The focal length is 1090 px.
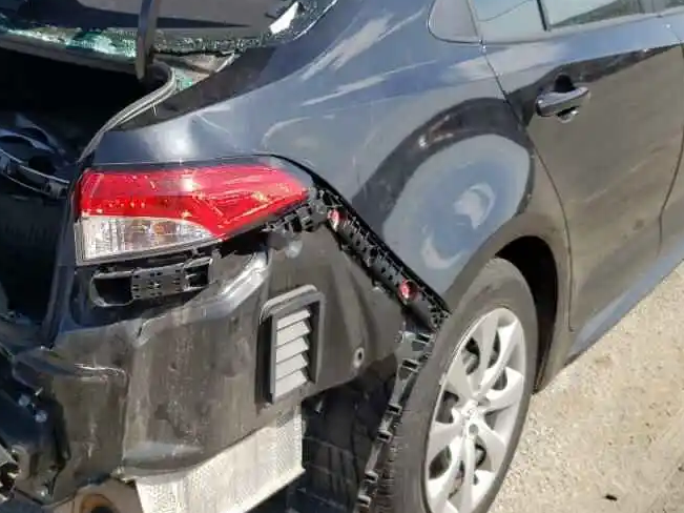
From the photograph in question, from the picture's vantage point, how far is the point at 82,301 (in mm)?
2042

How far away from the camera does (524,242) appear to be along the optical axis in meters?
2.88

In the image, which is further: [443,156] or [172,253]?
[443,156]

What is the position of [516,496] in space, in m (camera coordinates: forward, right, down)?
(3.23, 0.49, 0.68)

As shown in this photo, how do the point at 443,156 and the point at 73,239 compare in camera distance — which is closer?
the point at 73,239

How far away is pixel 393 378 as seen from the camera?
96.9 inches

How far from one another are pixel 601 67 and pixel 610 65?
6 centimetres

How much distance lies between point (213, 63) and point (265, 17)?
8.4 inches

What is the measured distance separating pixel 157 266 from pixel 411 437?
2.74ft

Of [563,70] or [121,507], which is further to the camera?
[563,70]

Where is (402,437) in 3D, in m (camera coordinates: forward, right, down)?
(2.54, 0.14, 0.41)

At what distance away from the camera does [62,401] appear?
2073 millimetres

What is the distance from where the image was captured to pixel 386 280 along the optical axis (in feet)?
7.71

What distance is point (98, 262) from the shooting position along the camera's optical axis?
201 centimetres

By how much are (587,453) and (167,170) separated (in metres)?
1.95

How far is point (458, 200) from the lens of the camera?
2508 mm

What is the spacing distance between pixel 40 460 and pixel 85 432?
0.41 ft

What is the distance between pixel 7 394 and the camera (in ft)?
7.29

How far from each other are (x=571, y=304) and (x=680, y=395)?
2.81 ft

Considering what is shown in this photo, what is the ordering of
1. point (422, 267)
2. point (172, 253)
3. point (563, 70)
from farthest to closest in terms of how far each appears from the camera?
point (563, 70), point (422, 267), point (172, 253)

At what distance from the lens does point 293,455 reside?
243cm

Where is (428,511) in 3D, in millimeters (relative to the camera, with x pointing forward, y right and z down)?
(2750, 207, 623)

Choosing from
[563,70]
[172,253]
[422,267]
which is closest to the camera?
[172,253]
